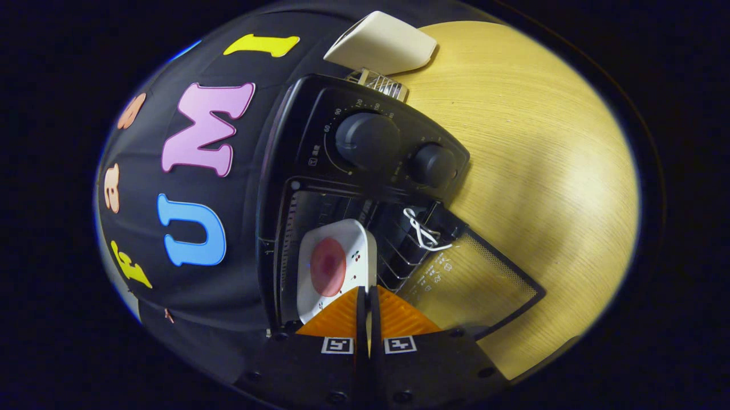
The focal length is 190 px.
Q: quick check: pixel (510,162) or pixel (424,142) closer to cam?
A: pixel (424,142)
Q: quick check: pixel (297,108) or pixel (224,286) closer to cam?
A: pixel (297,108)
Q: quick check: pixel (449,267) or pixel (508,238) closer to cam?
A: pixel (508,238)
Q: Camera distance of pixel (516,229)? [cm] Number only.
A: 14.3
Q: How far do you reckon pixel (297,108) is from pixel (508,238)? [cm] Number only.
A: 21.2
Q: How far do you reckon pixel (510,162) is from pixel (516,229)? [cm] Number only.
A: 8.1
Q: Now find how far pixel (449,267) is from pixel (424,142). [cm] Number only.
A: 16.8
